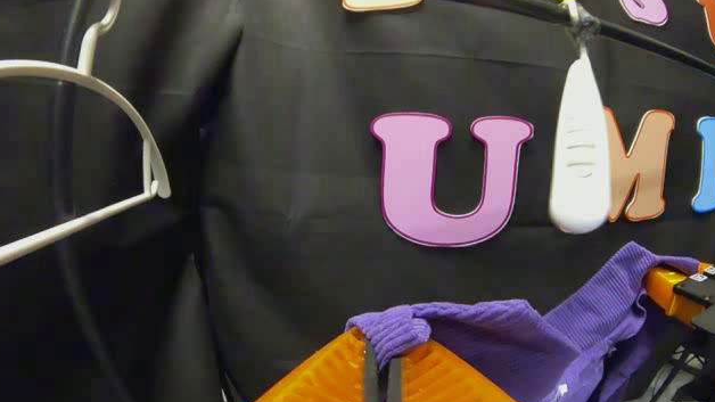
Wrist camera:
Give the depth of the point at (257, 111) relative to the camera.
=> Around 646 millimetres.
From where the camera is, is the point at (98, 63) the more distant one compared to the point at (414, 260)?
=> No.
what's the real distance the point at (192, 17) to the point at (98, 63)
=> Around 229 millimetres.
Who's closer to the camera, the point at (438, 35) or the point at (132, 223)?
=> The point at (132, 223).
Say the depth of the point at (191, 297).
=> Around 660 millimetres.
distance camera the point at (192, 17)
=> Around 504 millimetres.
